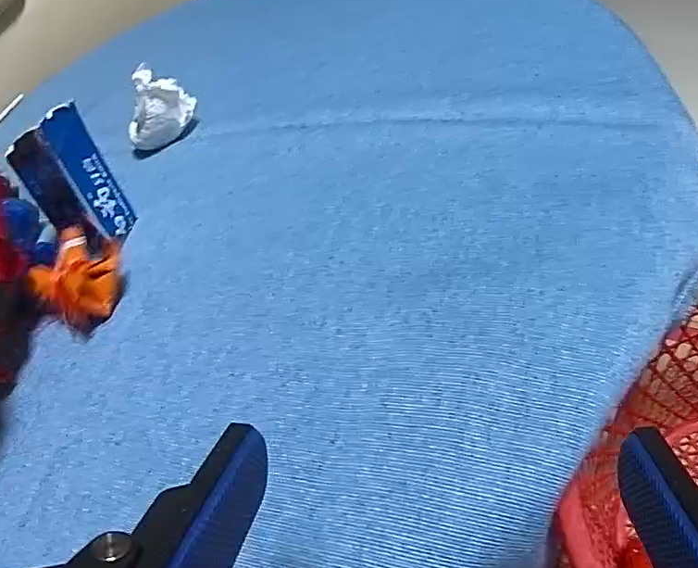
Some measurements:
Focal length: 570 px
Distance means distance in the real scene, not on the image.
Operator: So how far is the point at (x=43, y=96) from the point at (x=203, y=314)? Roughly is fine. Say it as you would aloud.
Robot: Six hundred twenty-six millimetres.
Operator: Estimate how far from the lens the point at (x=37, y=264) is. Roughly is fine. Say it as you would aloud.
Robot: Two hundred ninety-seven millimetres.
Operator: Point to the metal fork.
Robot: Not in view.
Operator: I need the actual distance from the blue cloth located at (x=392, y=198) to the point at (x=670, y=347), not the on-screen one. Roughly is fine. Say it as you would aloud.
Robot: One hundred seventy-nine millimetres.
